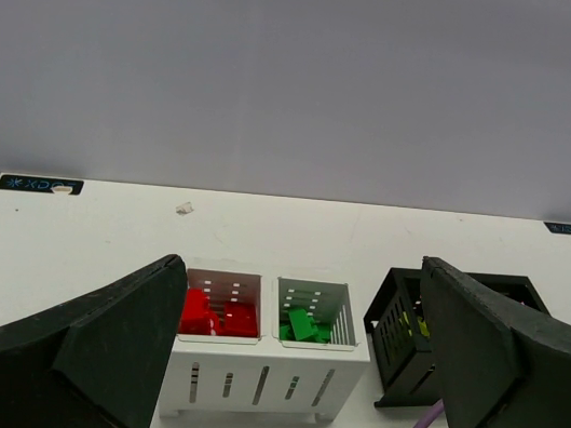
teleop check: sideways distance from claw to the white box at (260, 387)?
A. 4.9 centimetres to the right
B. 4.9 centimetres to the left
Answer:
B
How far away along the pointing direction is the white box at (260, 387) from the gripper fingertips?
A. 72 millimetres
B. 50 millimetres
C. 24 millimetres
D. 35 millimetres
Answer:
B
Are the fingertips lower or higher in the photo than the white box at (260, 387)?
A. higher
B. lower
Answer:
A
